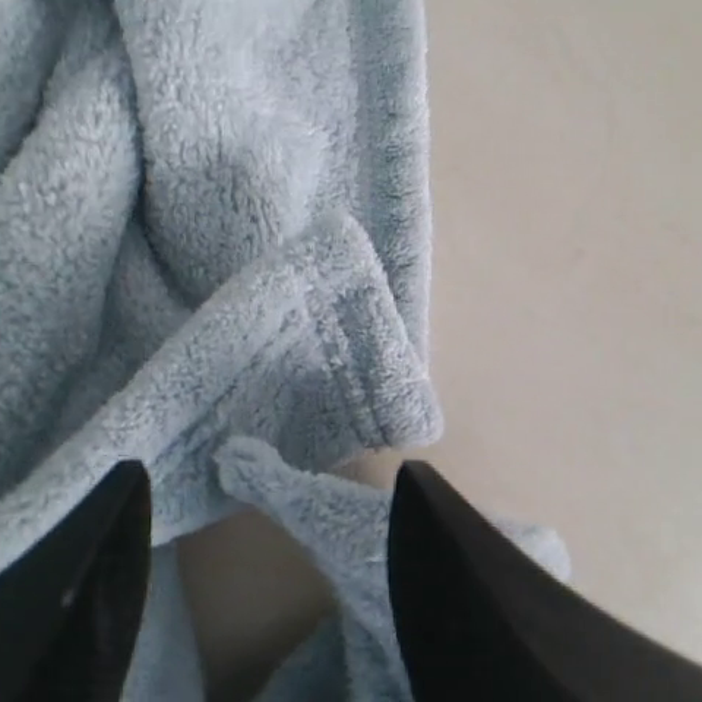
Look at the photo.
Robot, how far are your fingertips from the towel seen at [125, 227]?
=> 9.6 centimetres
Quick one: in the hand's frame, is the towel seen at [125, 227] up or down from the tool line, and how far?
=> 2.9 centimetres up
